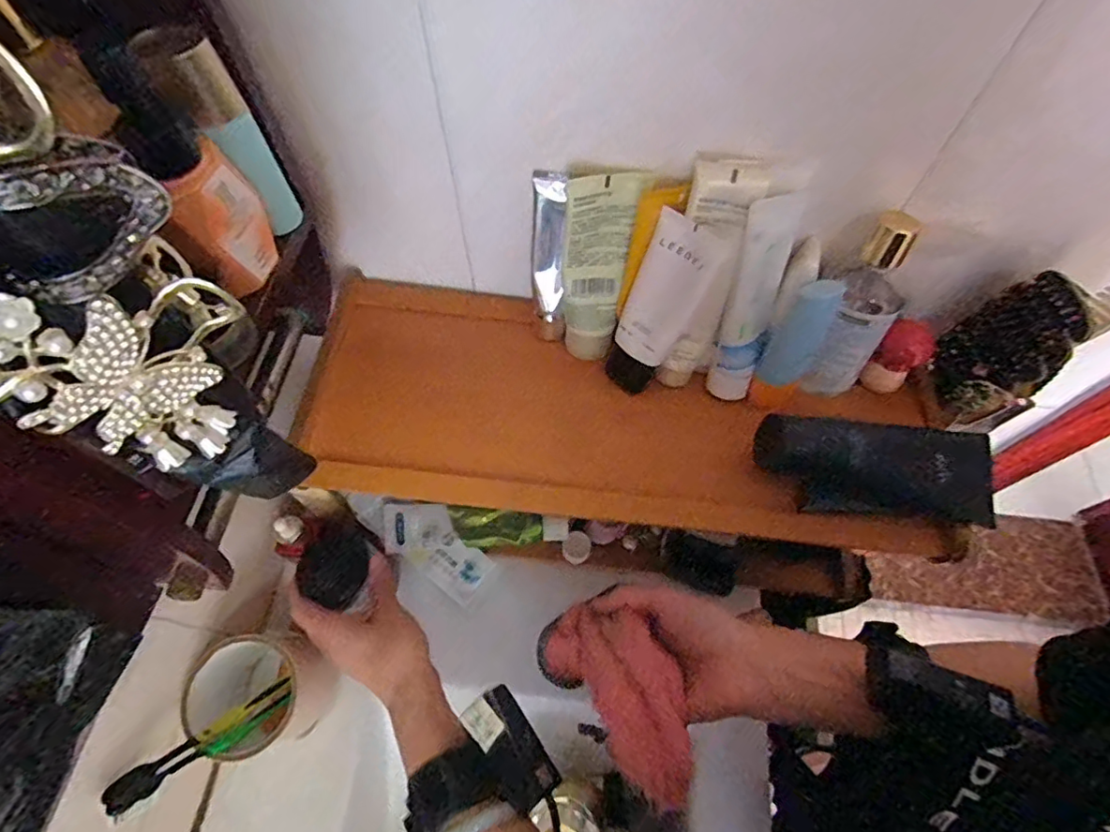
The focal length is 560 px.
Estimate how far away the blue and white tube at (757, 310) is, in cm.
40.7
